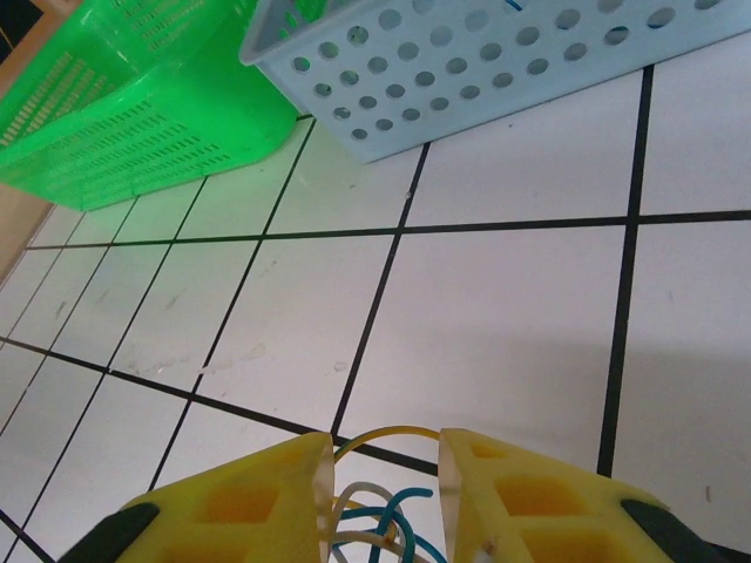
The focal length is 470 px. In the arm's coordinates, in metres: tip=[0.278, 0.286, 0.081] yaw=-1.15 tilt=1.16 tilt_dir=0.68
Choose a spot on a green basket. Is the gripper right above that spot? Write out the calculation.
Green basket: at (136, 102)
Where the gripper would land: (503, 511)
Gap right in the picture ≈ -0.128 m
Gap up in the picture ≈ 0.193 m
Picture right, in the arm's axes = (cos(yaw), sin(yaw)) = (cos(-1.15), sin(-1.15)) = (0.408, -0.913)
Picture up, in the arm's axes = (-sin(yaw), cos(yaw)) = (0.913, 0.408)
Move = gap right · picture right + gap up · picture up = -0.128 · (0.408, -0.913) + 0.193 · (0.913, 0.408) = (0.124, 0.196) m
Target = tip + move = (0.278, 0.286) + (0.124, 0.196) = (0.402, 0.482) m
Distance to move = √(0.124² + 0.196²) = 0.232 m
Lined up (within 0.02 m)? 0.232 ≥ 0.02, so no
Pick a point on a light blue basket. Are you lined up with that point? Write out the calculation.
Light blue basket: at (397, 75)
Where the gripper would land: (503, 511)
Gap right in the picture ≈ 0.002 m
Gap up in the picture ≈ 0.166 m
Picture right, in the arm's axes = (cos(yaw), sin(yaw)) = (cos(-1.15), sin(-1.15)) = (0.408, -0.913)
Picture up, in the arm's axes = (-sin(yaw), cos(yaw)) = (0.913, 0.408)
Move = gap right · picture right + gap up · picture up = 0.002 · (0.408, -0.913) + 0.166 · (0.913, 0.408) = (0.152, 0.066) m
Target = tip + move = (0.278, 0.286) + (0.152, 0.066) = (0.430, 0.352) m
Distance to move = √(0.152² + 0.066²) = 0.166 m
Lined up (within 0.02 m)? 0.166 ≥ 0.02, so no
